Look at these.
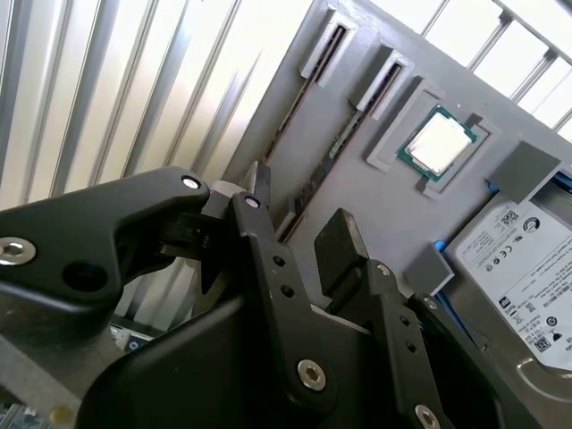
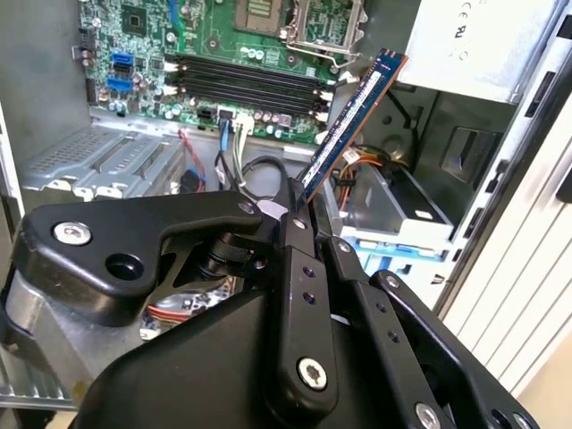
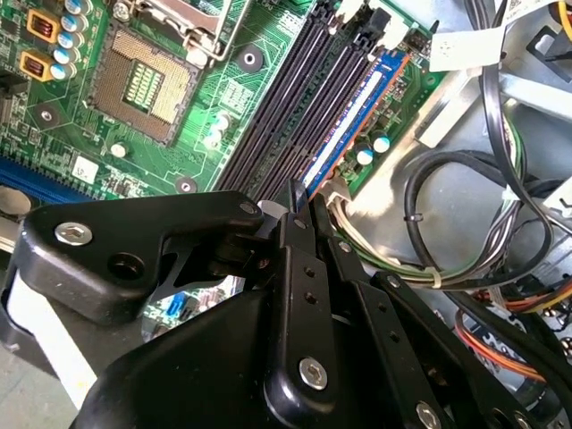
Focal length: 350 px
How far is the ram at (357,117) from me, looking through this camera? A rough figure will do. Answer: Its depth is about 156 millimetres.
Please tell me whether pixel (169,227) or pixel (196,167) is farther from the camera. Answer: Pixel (196,167).
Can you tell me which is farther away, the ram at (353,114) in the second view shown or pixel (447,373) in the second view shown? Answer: That's the ram at (353,114) in the second view shown.
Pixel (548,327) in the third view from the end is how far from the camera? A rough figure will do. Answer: Somewhere near 182 millimetres.
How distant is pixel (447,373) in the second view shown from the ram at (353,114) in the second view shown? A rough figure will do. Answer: That's roughly 101 millimetres.
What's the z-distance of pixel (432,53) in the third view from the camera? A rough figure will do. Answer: 130 millimetres.
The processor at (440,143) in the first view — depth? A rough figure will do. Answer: 219 millimetres, roughly.
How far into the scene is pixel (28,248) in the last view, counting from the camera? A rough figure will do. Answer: I'd estimate 63 millimetres.
